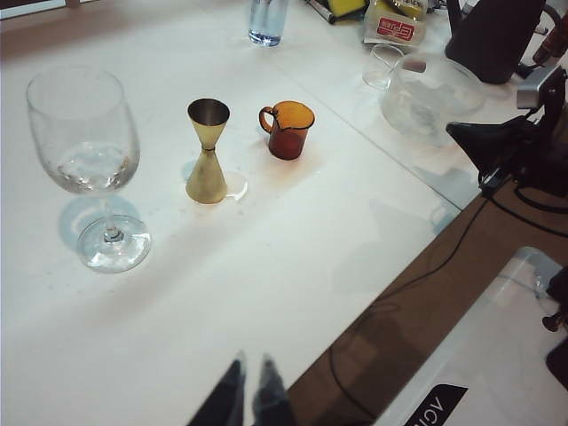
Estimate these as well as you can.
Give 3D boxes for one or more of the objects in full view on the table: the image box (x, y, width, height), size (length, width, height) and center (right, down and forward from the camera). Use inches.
1. clear wine glass: [27, 66, 124, 206], [2.7, 2.7, 7.7], [-6.5, -0.9, 14.5] in
2. gold jigger: [185, 99, 45, 105], [1.9, 1.8, 4.7], [-3.5, -2.5, 18.3] in
3. amber glass pitcher: [259, 100, 56, 60], [2.8, 2.2, 2.4], [-0.1, -4.5, 22.1] in

